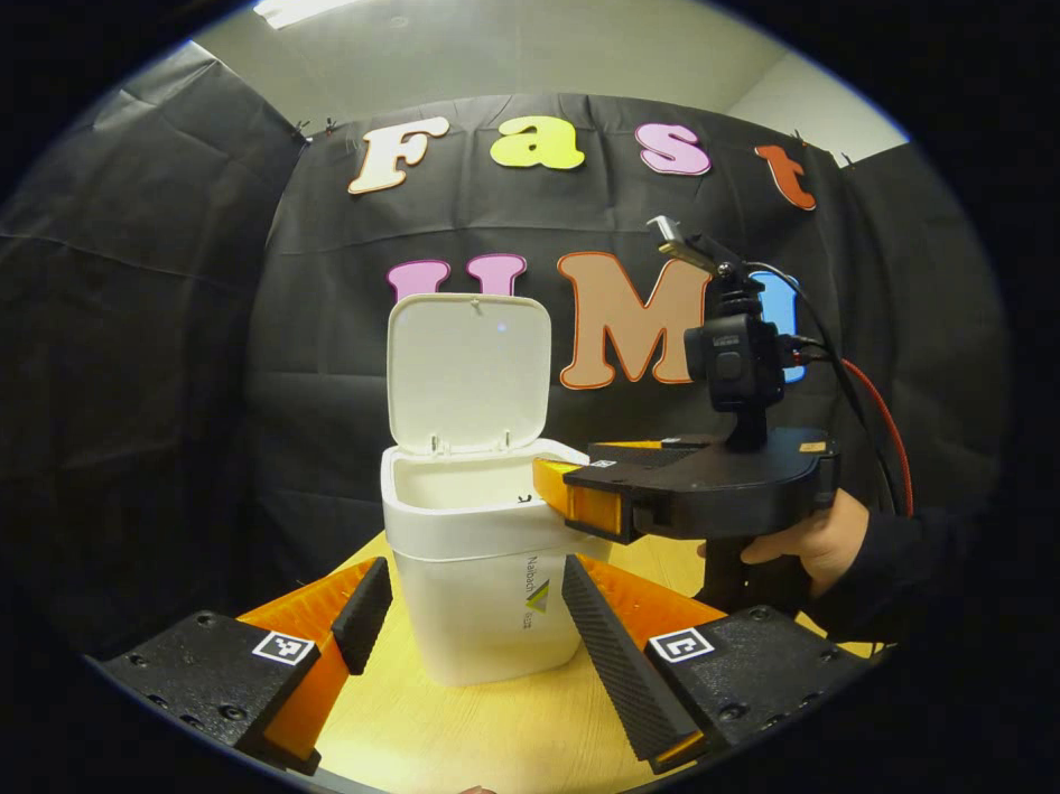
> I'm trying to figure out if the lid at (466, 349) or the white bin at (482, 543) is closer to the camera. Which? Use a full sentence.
Comparing the lid at (466, 349) and the white bin at (482, 543), the smaller distance from the camera belongs to the white bin.
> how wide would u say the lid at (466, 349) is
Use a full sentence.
Edge to edge, the lid at (466, 349) spans 18.8 cm.
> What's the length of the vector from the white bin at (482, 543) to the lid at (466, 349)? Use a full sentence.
distance from the white bin at (482, 543) to the lid at (466, 349) is roughly 24.1 cm
